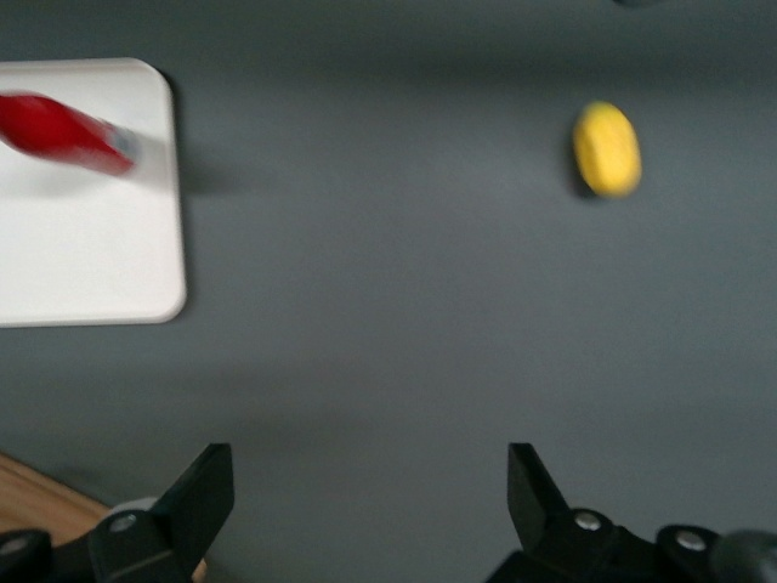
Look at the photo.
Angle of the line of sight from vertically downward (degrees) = 5
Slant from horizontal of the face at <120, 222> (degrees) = 0
